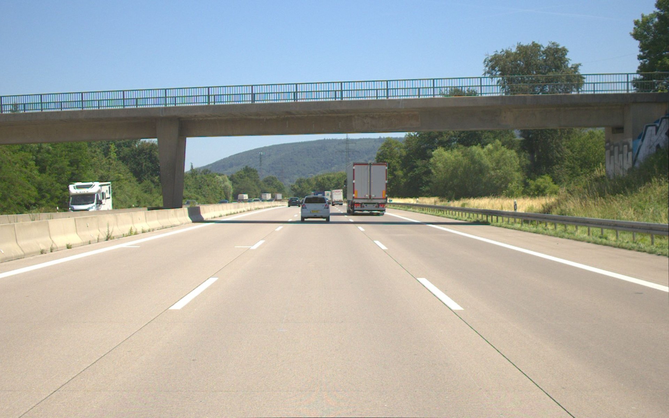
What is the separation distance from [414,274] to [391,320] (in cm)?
812

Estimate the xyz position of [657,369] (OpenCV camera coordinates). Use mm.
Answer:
(2859, 1435, 10487)

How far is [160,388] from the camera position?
9373 mm

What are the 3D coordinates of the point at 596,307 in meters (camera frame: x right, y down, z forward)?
(3.58, 1.38, 16.17)

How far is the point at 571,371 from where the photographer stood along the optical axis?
10394 mm

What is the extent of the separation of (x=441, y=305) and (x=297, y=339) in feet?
14.1

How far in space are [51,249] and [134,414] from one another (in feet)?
74.2

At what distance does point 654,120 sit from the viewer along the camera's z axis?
60.2 m

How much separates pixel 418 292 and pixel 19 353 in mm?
8450

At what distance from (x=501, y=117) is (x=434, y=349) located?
173ft

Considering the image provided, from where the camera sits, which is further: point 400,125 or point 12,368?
point 400,125

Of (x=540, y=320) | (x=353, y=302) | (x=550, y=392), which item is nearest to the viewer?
(x=550, y=392)

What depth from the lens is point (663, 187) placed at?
175 ft

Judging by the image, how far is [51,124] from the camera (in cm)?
6934

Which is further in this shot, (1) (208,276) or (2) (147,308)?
(1) (208,276)

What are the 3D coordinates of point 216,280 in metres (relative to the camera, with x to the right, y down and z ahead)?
(-2.01, 1.30, 20.70)

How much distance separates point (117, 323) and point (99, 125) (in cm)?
5602

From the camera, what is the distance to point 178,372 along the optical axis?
10275 mm

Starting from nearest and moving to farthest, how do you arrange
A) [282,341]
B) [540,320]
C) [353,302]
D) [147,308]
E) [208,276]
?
[282,341], [540,320], [147,308], [353,302], [208,276]

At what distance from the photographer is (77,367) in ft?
34.9

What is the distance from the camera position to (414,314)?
15186mm

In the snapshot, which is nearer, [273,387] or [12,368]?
[273,387]

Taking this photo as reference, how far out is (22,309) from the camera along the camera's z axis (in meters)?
15.8
